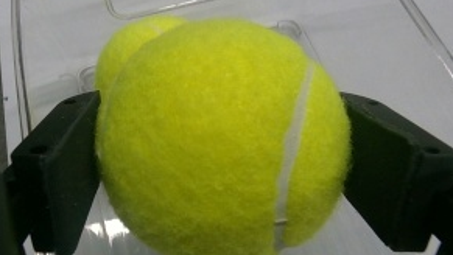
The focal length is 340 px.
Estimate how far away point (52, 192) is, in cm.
7.6
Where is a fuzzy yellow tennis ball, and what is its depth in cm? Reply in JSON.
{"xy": [223, 134], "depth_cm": 7.6}
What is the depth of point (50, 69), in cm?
21.8
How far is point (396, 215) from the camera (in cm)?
8.1
